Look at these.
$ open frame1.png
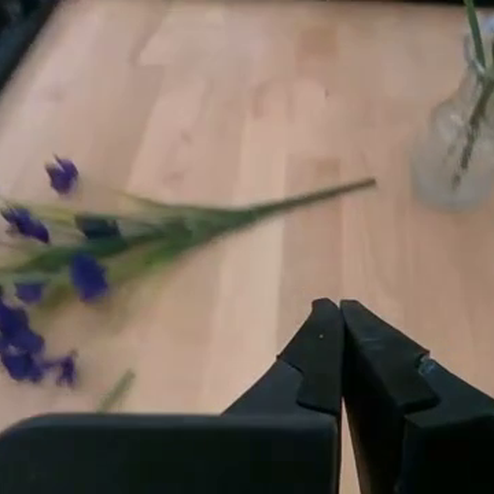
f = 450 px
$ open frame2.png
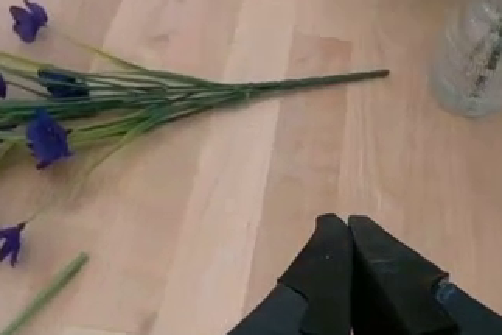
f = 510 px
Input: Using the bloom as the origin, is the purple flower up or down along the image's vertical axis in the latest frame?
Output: up
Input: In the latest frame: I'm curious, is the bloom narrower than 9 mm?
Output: No
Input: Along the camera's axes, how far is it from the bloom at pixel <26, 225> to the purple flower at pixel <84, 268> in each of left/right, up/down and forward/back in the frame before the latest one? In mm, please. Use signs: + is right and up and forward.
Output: [+56, -31, -25]
